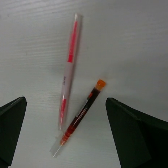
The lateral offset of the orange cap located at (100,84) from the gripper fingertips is 0.042 m to the right.
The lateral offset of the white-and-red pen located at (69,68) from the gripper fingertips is 0.005 m to the right.
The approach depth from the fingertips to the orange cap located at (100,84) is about 0.026 m.
